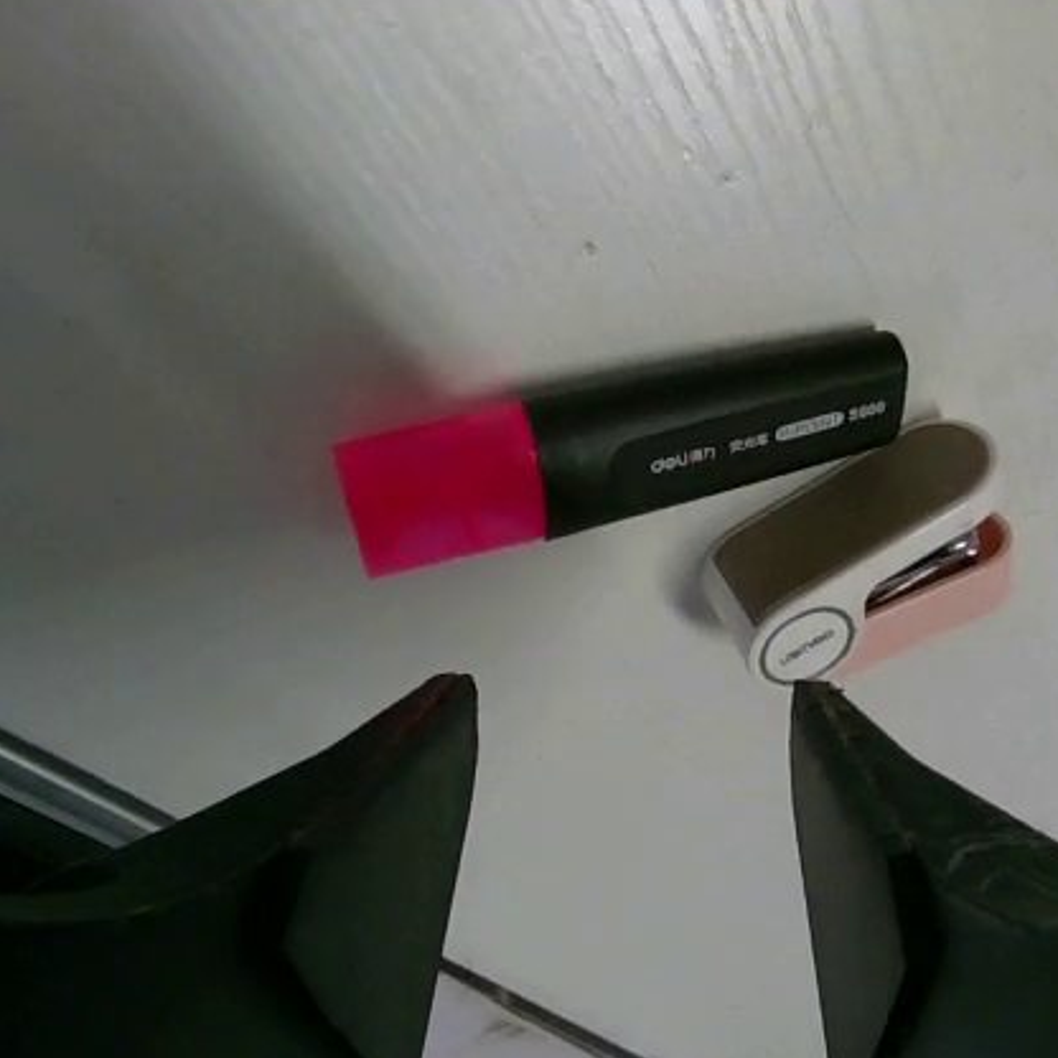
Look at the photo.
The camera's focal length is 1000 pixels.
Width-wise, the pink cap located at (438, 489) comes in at 1.2 inches.
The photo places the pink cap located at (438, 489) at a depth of 6.5 inches.
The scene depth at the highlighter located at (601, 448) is 6.7 inches.
